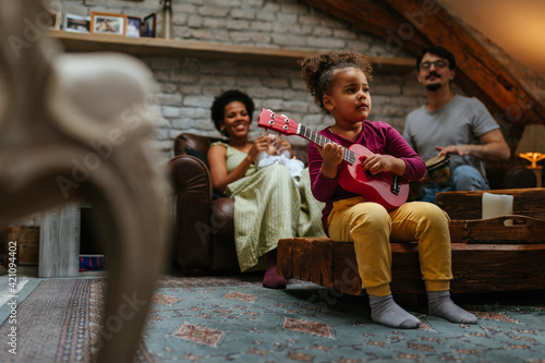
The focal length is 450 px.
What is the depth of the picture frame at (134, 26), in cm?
364.6
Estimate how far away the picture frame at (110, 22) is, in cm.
361.5
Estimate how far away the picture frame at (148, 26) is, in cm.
369.5
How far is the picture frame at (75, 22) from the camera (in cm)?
358.3
